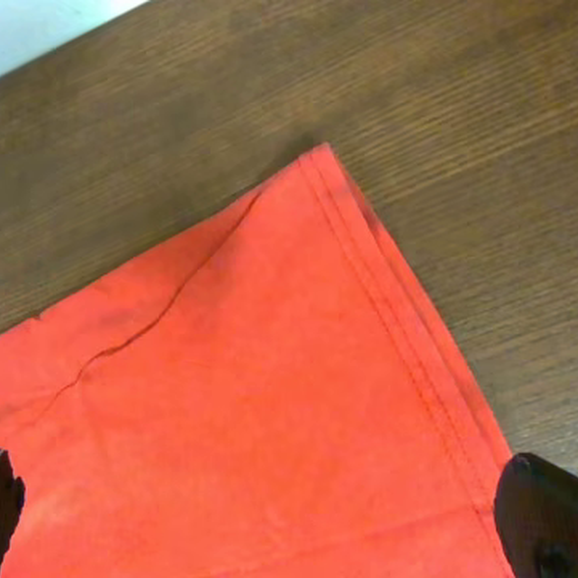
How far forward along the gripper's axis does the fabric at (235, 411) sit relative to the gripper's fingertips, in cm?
11.4
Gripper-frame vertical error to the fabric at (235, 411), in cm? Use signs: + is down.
7.4
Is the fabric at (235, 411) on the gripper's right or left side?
left
